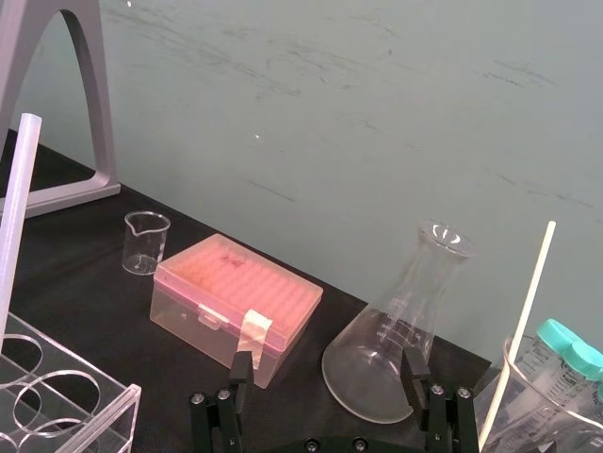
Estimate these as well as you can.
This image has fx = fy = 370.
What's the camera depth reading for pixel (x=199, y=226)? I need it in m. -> 0.455
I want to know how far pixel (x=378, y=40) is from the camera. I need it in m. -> 0.567
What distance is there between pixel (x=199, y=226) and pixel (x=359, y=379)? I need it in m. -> 0.272
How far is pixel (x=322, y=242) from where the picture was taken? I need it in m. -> 0.708
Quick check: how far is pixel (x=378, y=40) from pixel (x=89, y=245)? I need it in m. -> 0.493
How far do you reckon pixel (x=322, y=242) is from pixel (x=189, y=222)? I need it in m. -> 0.308
